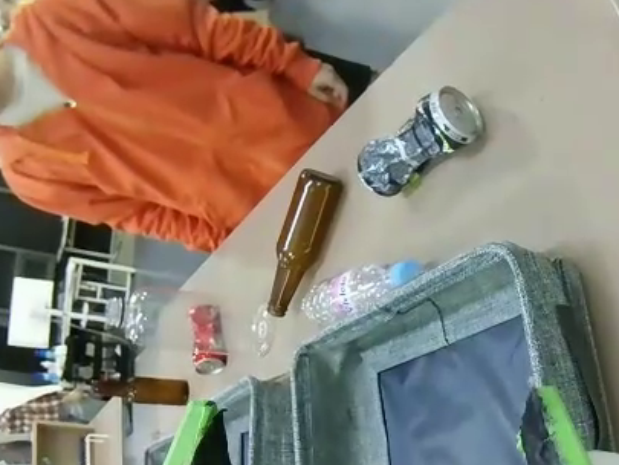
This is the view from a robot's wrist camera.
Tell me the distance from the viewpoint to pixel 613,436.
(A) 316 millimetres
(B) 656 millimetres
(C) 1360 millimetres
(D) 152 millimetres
(A) 316 millimetres

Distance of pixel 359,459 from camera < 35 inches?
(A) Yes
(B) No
(A) Yes

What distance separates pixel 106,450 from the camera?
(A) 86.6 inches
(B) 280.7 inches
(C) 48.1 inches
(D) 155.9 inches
(A) 86.6 inches

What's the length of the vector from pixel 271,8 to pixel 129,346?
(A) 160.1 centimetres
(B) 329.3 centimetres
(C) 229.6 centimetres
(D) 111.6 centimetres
(B) 329.3 centimetres

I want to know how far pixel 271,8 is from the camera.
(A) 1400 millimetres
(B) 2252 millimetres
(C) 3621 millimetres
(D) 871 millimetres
(C) 3621 millimetres

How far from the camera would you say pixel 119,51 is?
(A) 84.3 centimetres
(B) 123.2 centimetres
(A) 84.3 centimetres

